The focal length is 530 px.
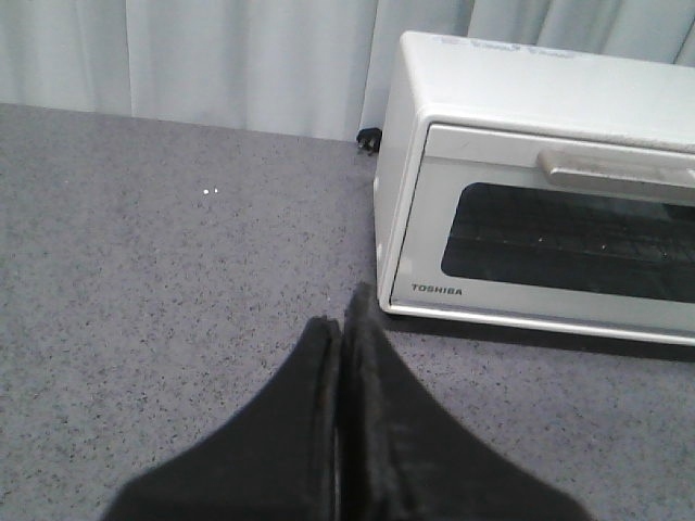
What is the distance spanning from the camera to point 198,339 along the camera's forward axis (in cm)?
42.8

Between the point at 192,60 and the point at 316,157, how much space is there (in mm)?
206

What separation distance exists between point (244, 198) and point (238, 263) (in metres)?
0.122

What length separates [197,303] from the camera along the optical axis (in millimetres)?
461

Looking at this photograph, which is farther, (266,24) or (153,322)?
(266,24)

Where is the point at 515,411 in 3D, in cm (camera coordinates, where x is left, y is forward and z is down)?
(-12.6, 40.5, 13.3)

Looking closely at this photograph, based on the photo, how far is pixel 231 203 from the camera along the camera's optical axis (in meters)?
0.599

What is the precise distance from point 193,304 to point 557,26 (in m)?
0.560

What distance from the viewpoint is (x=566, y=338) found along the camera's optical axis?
0.478 metres

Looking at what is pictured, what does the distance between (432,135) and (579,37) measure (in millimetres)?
462

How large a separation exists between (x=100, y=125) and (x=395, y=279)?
0.507 m

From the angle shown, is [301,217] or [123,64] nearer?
[301,217]

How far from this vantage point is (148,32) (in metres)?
0.683

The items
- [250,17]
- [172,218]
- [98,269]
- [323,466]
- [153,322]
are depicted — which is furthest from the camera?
[250,17]

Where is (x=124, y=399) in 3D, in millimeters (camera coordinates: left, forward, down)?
(157, 375, 114)

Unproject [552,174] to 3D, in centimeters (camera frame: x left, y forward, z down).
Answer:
(-12.5, 32.8, -3.8)

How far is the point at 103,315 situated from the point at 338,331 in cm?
37.6

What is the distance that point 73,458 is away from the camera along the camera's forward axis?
0.336 metres

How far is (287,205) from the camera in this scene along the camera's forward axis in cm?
61.1

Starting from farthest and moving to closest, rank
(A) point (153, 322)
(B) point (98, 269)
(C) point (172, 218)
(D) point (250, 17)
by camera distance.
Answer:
(D) point (250, 17) > (C) point (172, 218) > (B) point (98, 269) > (A) point (153, 322)

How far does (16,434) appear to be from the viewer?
34.5 centimetres

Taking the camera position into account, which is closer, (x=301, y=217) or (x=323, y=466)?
(x=323, y=466)

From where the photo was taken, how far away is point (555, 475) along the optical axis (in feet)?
1.191
